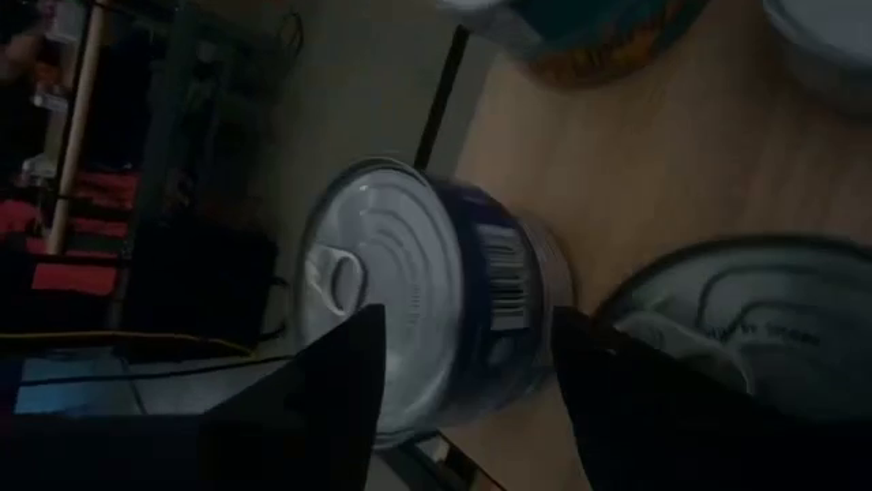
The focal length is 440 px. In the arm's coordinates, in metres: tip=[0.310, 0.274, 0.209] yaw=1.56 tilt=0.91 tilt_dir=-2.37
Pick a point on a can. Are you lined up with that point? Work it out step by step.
Can: pixel (416, 246)
Where the gripper would land, going straight down: (479, 326)
Gap right in the picture: about -0.014 m
Gap up in the picture: about 0.022 m
Picture right, in the arm's axes = (cos(yaw), sin(yaw)) = (cos(1.56), sin(1.56)) = (0.011, 1.000)
Picture up, in the arm's axes = (-sin(yaw), cos(yaw)) = (-1.000, 0.011)
Move = gap right * picture right + gap up * picture up = -0.014 * (0.011, 1.000) + 0.022 * (-1.000, 0.011) = (-0.022, -0.014) m
Goal = tip + move = (0.310, 0.274) + (-0.022, -0.014) = (0.288, 0.260) m
Distance to move = sqrt((-0.022)^2 + (-0.014)^2) = 0.026 m
Lined up (within 0.02 m)? 0.026 >= 0.02, so no
